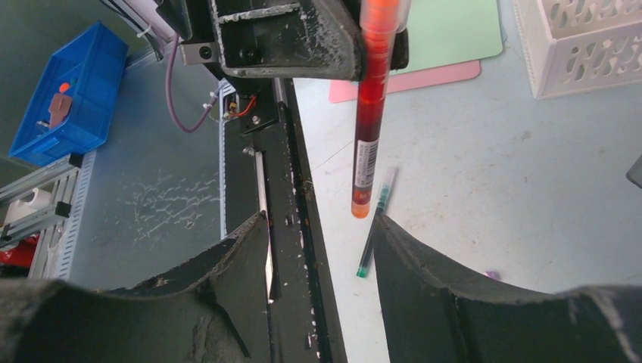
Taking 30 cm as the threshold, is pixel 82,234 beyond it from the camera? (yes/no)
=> Yes
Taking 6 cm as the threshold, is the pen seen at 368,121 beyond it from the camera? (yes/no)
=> Yes
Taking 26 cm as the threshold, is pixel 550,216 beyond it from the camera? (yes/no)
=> Yes
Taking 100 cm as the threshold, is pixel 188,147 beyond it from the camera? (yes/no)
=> No
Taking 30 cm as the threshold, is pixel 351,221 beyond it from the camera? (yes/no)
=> Yes
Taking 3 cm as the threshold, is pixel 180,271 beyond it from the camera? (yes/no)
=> Yes
